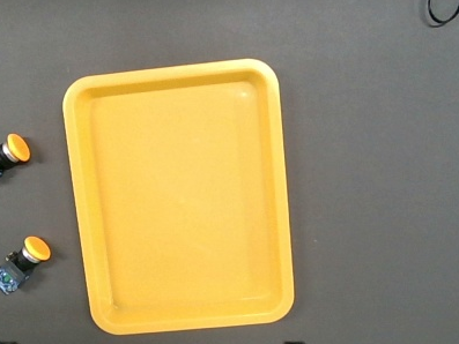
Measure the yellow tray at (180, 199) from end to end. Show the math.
Real size ≈ 33.3 cm
Edge pixels: (168, 67), (192, 329)
Size in the image = √((192 - 168)² + (329 - 67)²) = 263 px
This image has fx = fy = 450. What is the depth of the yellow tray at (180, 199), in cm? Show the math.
Depth = focal length · real size / size in the image = 450 · 33.3 / 263 = 57.0 cm
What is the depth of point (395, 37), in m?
0.549
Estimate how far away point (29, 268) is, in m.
0.595
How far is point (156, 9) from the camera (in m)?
0.560
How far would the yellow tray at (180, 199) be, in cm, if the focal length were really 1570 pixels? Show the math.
Depth = focal length · real size / size in the image = 1570 · 33.3 / 263 = 198.8 cm
